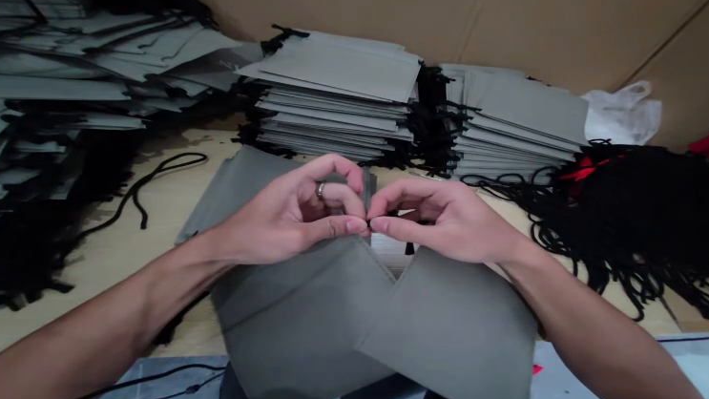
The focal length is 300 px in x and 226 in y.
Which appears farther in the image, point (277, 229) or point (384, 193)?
point (384, 193)

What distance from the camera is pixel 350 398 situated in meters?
0.69

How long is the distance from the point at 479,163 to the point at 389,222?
262 mm

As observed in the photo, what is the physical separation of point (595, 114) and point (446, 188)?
1.682 feet

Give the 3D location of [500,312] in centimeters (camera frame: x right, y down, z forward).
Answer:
(12.9, 13.3, 25.2)

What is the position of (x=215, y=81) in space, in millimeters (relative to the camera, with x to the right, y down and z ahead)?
(-182, -207, 416)

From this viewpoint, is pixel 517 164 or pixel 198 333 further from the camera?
pixel 517 164

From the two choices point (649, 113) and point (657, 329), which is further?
point (649, 113)

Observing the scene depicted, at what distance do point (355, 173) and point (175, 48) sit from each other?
0.33 meters

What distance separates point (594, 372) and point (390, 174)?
0.36 m

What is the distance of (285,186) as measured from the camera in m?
0.23

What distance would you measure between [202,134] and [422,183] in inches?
15.69

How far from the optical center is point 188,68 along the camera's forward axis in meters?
0.42

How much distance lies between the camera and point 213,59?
456 millimetres

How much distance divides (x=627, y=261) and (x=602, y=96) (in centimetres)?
39.0

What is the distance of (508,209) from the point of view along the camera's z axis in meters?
0.41

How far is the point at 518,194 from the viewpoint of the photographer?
430 millimetres

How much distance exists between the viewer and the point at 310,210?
0.26 metres

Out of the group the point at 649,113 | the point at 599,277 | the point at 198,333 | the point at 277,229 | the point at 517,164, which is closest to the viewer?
the point at 277,229

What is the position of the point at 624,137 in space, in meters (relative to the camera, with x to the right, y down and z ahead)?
(0.509, -0.156, 0.513)

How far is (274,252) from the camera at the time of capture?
0.22 meters

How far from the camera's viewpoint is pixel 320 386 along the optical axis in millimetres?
244

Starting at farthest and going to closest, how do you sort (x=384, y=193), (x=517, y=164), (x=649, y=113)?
(x=649, y=113)
(x=517, y=164)
(x=384, y=193)
